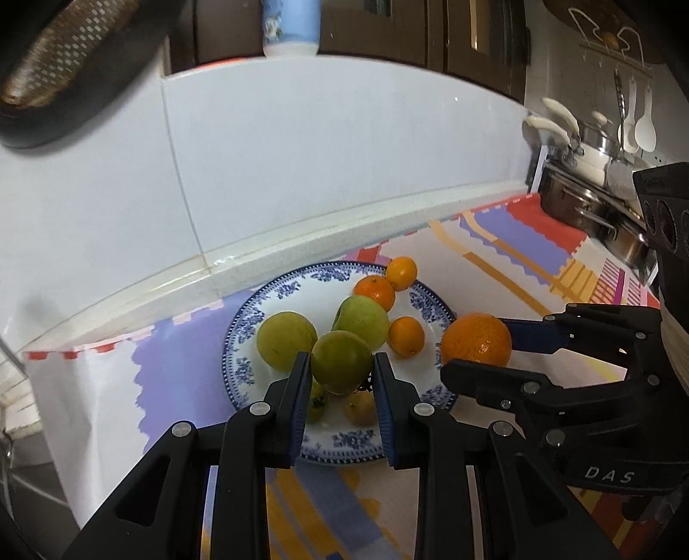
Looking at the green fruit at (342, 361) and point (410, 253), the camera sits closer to the green fruit at (342, 361).
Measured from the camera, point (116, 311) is 21.0 cm away.
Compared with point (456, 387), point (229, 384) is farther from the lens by 8.2 cm.
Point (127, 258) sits 20.0 cm from the camera.
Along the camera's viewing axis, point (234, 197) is 23.3 cm out.
